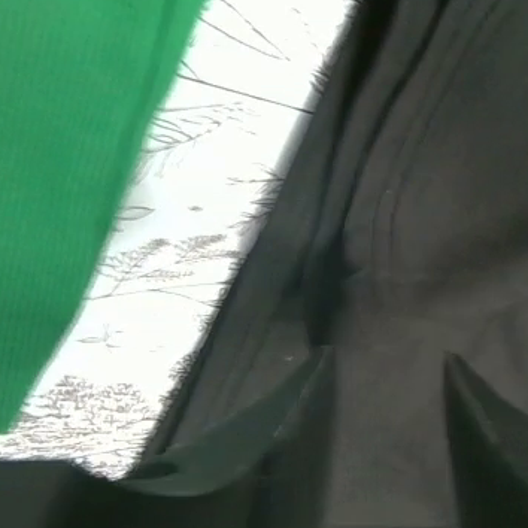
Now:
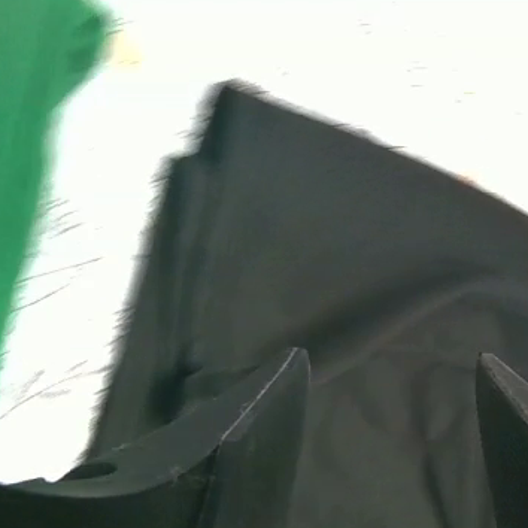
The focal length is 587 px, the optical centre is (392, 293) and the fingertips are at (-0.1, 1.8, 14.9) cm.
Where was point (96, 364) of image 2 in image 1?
[227, 245]
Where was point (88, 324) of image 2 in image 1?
[227, 188]
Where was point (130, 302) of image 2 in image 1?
[278, 171]
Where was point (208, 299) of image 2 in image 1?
[380, 180]
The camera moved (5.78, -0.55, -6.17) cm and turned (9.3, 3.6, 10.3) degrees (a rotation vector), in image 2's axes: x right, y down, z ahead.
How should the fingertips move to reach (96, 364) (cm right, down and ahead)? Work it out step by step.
In image 1: (227, 245)
Lens distortion: small
With the camera's turn undone = (227, 245) rotated by (-9.3, -3.6, -10.3) degrees = (188, 374)
Disparity in x = 188 - 96 = 92 px
Pixels from centre = 188 - 392 = -204 px
Depth = (focal length × move right - pixels from centre × move ahead) / disparity = (587 × 5.78 - (-204) × (-6.17)) / 92 = (3392.86 - 1258.68) / 92 = 2134.18 / 92 = 23.2 cm
Right of the camera = (x - centre x) × depth / focal length = (96 - 392) × 23.2 / 587 = -11.7 cm
Down from the camera = (y - centre y) × depth / focal length = (364 - 293) × 23.2 / 587 = 2.8 cm
From the fingertips = (right, down, depth) - fingertips = (-11.7, 2.8, 23.2) - (-0.1, 1.8, 14.9) = (-11.6, 1.0, 8.3) cm
Between the fingers? no
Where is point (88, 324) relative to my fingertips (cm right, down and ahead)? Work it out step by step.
In image 1: (227, 188)
Lens distortion: small
With the camera's turn undone = (227, 188) rotated by (-9.3, -3.6, -10.3) degrees = (181, 317)
Disparity in x = 181 - 88 = 93 px
Pixels from centre = 181 - 392 = -211 px
Depth = (focal length × move right - pixels from centre × move ahead) / disparity = (587 × 5.78 - (-211) × (-6.17)) / 93 = (3392.86 - 1301.87) / 93 = 2090.99 / 93 = 22.5 cm
Right of the camera = (x - centre x) × depth / focal length = (88 - 392) × 22.5 / 587 = -11.7 cm
Down from the camera = (y - centre y) × depth / focal length = (324 - 293) × 22.5 / 587 = 1.2 cm
From the fingertips = (right, down, depth) - fingertips = (-11.7, 1.2, 22.5) - (-0.1, 1.8, 14.9) = (-11.6, -0.6, 7.6) cm
Between the fingers? no
